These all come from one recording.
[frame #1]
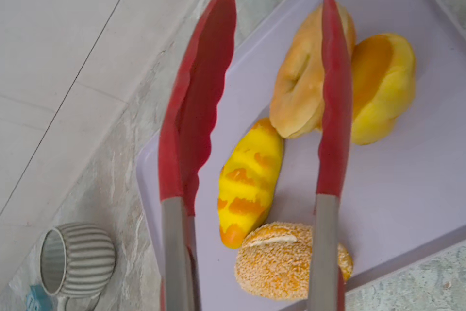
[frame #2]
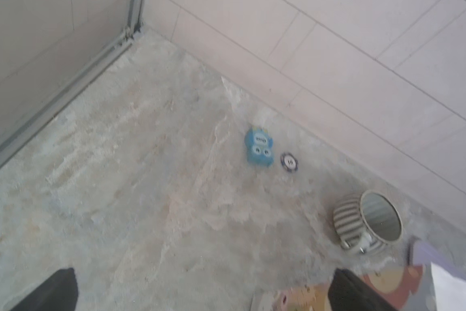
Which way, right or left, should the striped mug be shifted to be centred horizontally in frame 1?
right
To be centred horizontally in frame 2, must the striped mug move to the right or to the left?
left
